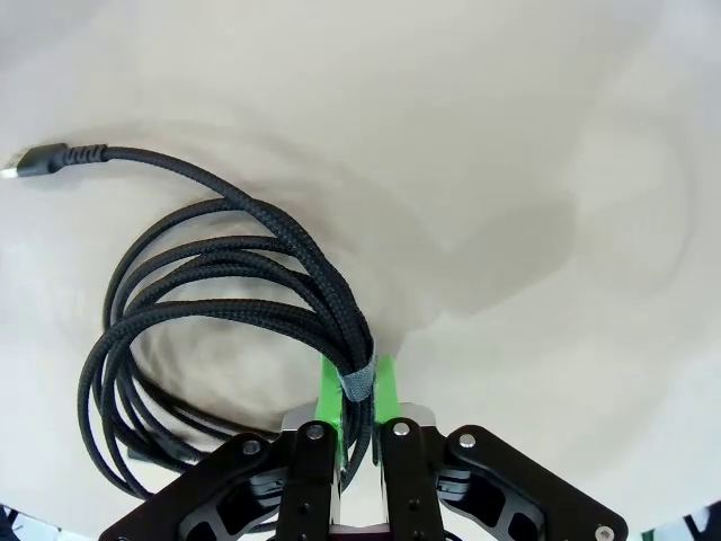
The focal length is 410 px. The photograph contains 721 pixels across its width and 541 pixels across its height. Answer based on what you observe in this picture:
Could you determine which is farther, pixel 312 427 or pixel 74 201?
pixel 74 201

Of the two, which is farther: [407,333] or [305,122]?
[407,333]

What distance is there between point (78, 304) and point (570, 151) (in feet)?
0.70

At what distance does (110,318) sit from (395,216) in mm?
128

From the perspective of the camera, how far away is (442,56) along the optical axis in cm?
11.6

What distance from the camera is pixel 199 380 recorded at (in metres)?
0.17

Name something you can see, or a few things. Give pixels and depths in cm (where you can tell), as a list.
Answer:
- cable (224, 282)
- table (507, 134): 12.8 cm

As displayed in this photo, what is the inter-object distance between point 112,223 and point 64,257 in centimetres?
3.4

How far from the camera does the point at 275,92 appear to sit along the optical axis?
4.74 inches

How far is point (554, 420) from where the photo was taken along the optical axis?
0.639 feet

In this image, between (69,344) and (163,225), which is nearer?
(163,225)

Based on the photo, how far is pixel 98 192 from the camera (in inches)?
5.23

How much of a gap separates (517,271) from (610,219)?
0.04 meters

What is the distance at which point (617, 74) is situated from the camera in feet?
0.38

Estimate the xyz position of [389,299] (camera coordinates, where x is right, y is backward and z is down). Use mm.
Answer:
(11, -157, 8)

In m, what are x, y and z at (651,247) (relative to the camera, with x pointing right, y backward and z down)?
(0.129, -0.148, -0.014)

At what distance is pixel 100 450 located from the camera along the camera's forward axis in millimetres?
202

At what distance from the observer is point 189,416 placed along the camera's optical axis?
185 millimetres
